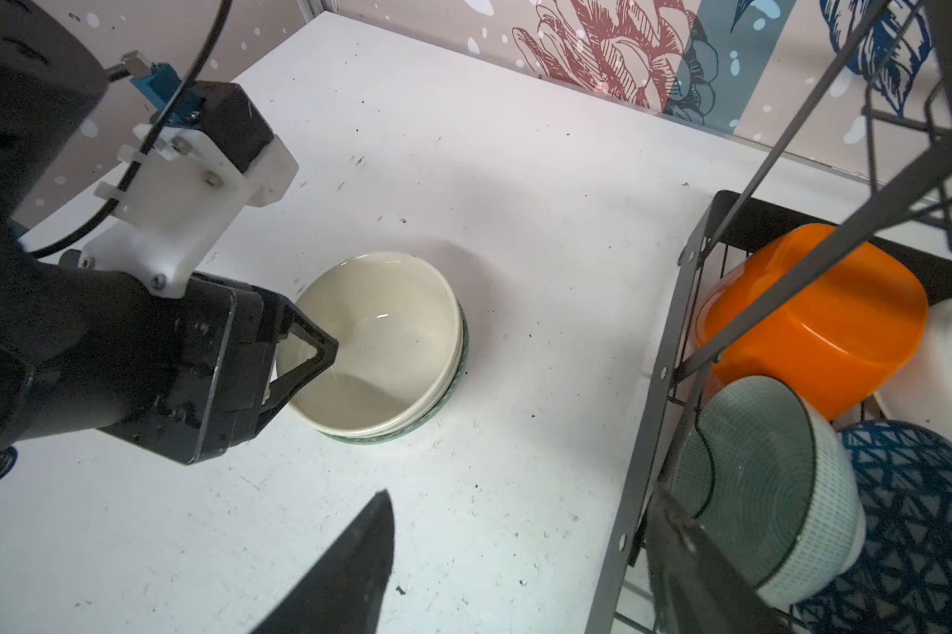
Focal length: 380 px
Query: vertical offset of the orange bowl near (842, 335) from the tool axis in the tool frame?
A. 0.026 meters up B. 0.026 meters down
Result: B
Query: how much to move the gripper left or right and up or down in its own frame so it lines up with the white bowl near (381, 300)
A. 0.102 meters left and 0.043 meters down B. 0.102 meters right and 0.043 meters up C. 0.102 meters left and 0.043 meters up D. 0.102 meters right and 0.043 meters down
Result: A
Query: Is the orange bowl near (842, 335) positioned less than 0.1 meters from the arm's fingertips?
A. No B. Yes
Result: A
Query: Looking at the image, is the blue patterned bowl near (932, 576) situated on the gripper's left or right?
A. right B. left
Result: A
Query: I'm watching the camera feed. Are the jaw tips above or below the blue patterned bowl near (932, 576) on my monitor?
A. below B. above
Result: B
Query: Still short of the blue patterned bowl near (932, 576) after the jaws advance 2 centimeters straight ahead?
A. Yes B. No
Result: A
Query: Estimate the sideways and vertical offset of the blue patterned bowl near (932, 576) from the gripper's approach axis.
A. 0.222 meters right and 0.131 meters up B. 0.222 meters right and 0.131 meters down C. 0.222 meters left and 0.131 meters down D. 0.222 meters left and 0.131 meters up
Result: B
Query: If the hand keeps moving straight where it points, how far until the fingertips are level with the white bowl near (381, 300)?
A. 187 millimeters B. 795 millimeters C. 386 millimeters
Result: A
